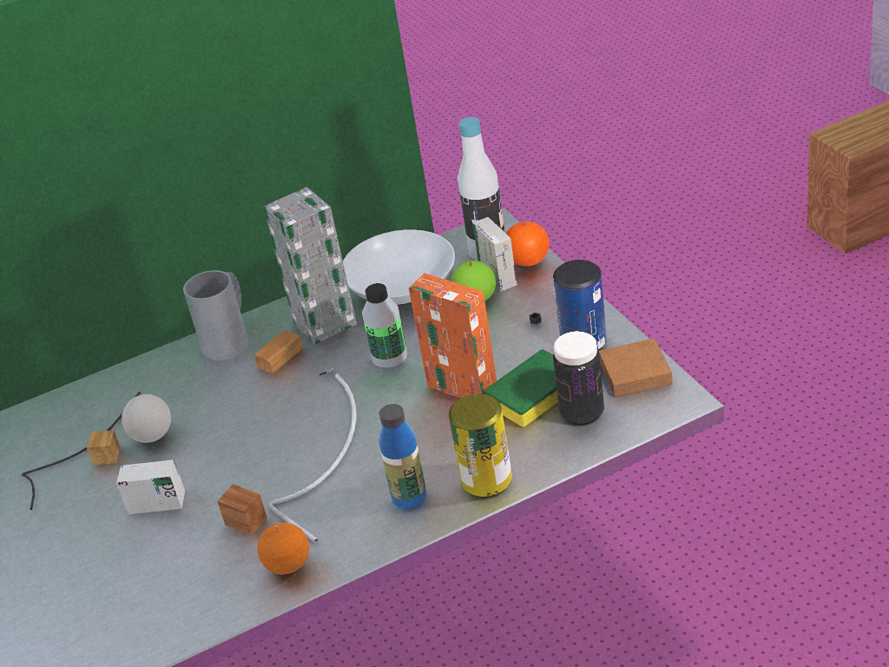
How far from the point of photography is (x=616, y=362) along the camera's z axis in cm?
193.0

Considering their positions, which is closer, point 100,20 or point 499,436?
point 499,436

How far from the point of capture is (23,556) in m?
1.825

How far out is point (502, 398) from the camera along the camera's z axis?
189.6 cm

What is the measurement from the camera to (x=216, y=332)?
2062mm

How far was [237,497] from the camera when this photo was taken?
1.793 metres

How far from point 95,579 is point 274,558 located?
0.813 feet

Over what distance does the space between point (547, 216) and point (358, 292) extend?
1.452 metres

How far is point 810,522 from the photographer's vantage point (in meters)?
2.583

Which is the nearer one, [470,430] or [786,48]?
[470,430]

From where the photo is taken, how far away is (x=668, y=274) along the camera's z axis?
10.603 feet

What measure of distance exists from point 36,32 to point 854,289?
1.815 m

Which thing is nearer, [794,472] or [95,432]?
[95,432]

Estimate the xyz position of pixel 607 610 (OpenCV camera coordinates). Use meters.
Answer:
(0.286, 0.485, 2.488)

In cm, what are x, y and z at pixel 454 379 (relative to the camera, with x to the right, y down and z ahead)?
(1.4, 6.2, 193.2)

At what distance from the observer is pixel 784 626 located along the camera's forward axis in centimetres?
240.6

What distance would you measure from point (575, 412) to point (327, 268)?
43.1cm
